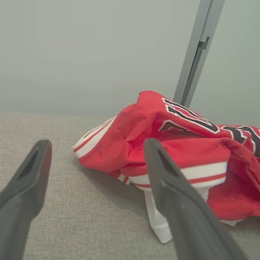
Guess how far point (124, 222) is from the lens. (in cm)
about 22.5 centimeters

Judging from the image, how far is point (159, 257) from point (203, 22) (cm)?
about 63.1 centimeters

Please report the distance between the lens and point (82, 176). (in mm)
about 268 millimeters

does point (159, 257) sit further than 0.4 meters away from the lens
nope

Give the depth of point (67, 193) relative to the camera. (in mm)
about 241 millimeters

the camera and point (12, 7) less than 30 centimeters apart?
nope

